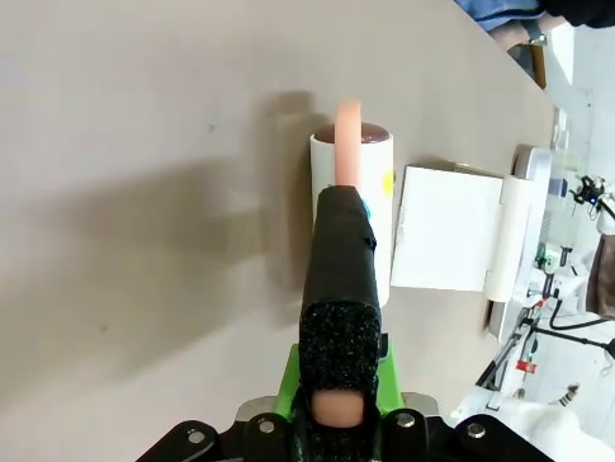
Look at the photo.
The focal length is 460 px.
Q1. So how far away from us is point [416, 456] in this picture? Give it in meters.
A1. 0.088

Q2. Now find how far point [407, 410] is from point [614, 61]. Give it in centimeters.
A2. 419.4

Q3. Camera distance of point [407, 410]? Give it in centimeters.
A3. 10.5

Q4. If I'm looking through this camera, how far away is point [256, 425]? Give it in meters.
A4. 0.100

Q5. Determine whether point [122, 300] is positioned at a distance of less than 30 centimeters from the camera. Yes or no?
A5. Yes

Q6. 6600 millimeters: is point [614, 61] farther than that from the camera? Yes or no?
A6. No

